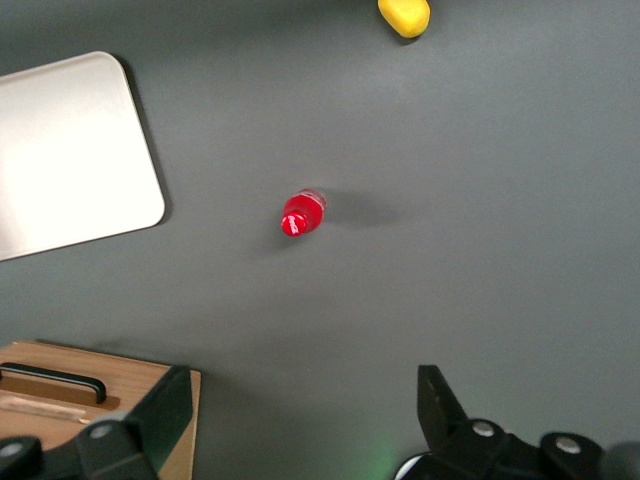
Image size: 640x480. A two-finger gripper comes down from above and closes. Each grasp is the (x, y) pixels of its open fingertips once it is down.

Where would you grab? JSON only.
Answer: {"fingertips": [[267, 212], [331, 219]]}

